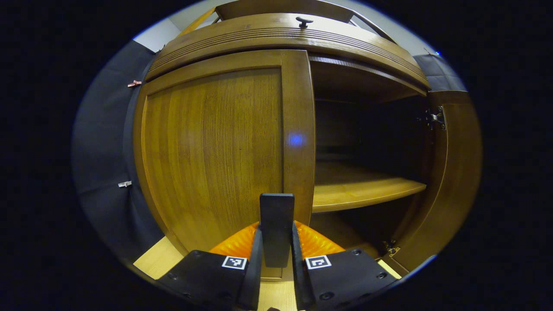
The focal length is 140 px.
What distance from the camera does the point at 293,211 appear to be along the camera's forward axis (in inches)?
4.48

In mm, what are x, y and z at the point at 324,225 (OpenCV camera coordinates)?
(194, 303, 467)

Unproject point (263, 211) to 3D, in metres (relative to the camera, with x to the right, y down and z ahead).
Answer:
(-0.011, 0.055, 0.115)

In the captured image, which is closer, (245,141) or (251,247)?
(251,247)

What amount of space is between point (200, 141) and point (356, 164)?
1.410 feet

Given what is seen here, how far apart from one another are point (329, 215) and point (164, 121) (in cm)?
64.3

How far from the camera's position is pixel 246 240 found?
96 millimetres

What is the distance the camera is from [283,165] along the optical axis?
5.72 inches

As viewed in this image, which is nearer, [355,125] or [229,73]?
[229,73]

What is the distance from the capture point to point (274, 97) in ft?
0.44

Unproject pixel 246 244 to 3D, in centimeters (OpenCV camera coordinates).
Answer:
(-2.4, 7.9, 9.0)

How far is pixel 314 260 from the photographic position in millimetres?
61

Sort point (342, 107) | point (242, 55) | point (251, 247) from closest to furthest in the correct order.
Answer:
point (251, 247)
point (242, 55)
point (342, 107)

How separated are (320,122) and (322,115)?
3.0 centimetres

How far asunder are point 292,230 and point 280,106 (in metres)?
0.14

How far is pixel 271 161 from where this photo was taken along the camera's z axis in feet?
0.48

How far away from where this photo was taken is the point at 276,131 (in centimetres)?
14.0

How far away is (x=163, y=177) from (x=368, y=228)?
22.92 inches

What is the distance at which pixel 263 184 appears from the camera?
15.1 centimetres

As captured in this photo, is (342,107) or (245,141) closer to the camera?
(245,141)

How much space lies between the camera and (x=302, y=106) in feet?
0.43

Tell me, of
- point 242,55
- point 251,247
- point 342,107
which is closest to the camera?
point 251,247

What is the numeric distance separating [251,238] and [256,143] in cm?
10.6
